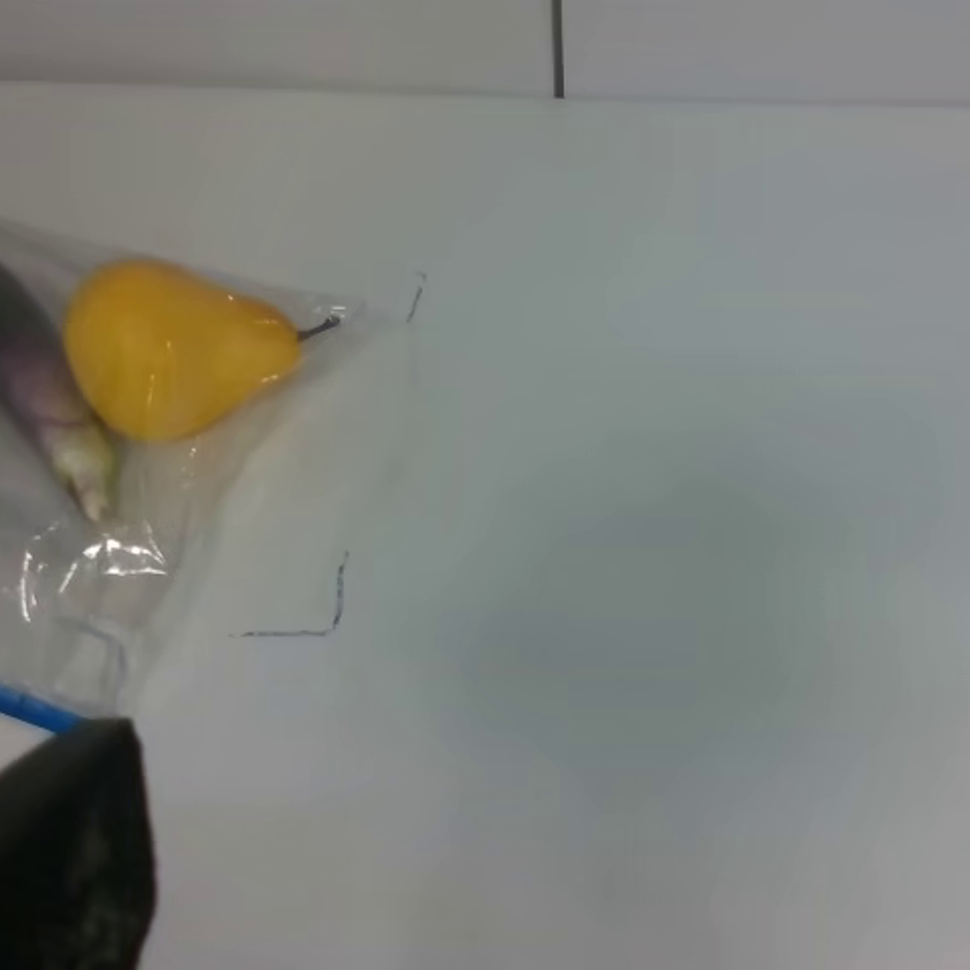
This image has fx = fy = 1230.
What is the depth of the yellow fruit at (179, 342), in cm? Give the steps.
Physical size ≈ 7.1 cm
Opposite edges: (139, 438), (206, 281)
Apparent size = √((206 − 139)² + (438 − 281)²) = 171 px
Depth = focal length × physical size ÷ apparent size = 1230 × 7.1 ÷ 171 = 51.1 cm
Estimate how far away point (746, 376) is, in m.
0.545
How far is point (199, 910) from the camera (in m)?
0.395
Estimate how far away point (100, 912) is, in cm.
10.7
